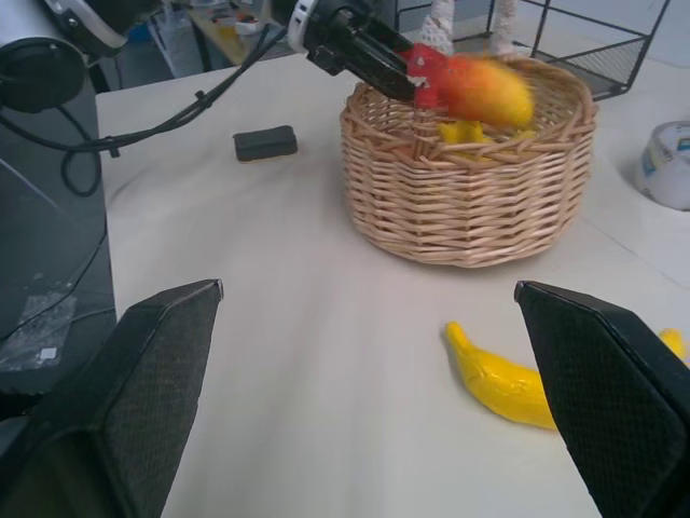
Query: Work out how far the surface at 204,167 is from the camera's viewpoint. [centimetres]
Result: 47.0 cm
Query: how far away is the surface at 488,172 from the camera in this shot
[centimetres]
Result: 27.4 cm
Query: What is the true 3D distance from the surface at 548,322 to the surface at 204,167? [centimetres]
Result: 44.2 cm
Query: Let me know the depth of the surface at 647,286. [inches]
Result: 12.4 in
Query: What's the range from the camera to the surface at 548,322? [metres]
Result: 0.088 m
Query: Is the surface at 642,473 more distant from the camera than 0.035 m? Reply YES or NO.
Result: YES
